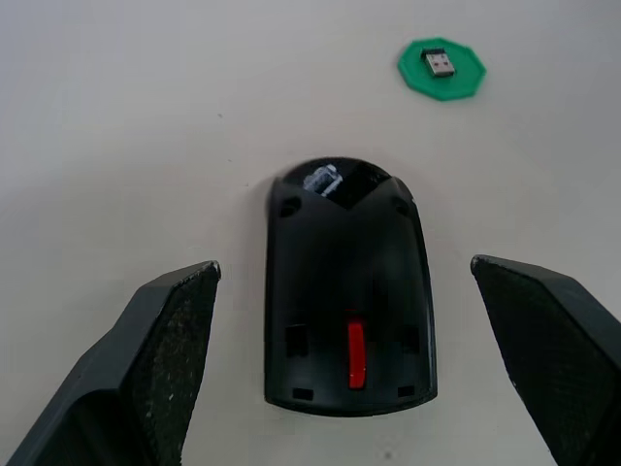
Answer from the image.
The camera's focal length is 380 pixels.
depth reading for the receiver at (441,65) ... 0.208 m
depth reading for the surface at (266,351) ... 0.130 m
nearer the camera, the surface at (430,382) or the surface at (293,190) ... the surface at (430,382)
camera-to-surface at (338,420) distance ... 0.126 m
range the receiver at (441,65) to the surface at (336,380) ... 0.175 m
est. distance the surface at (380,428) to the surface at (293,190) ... 0.092 m
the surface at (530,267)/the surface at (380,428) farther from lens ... the surface at (380,428)
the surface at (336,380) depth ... 0.122 m
